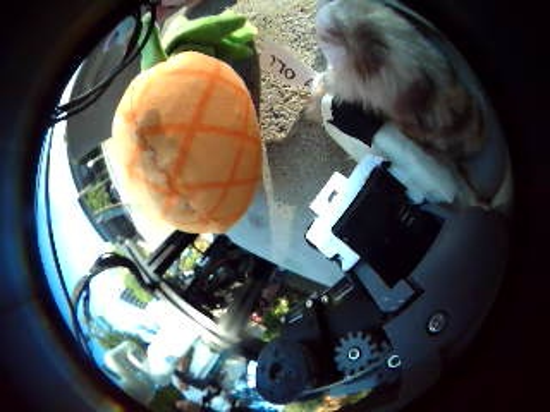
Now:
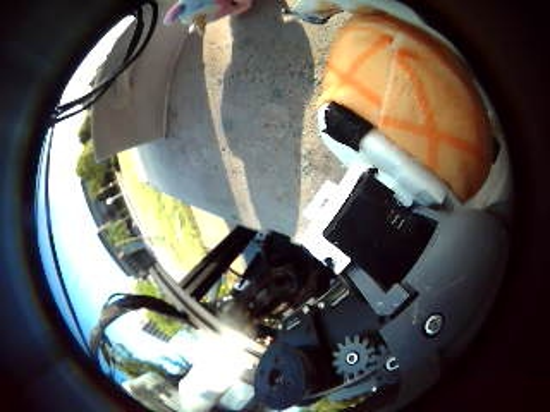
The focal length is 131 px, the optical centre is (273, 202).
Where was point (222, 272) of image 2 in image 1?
[180, 252]
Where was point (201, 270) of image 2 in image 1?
[163, 250]
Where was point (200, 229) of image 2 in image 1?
hidden
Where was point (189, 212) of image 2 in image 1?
hidden
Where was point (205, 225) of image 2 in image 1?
hidden
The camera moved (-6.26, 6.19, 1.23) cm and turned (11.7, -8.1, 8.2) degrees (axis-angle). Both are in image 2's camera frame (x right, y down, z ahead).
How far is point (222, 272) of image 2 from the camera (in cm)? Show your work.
Same point in image 1: (180, 252)
Lens distortion: too large to triangulate
Estimated depth ≈ 28.1 cm
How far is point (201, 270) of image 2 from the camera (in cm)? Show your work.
Same point in image 1: (163, 250)
Lens distortion: too large to triangulate
Estimated depth ≈ 25.3 cm
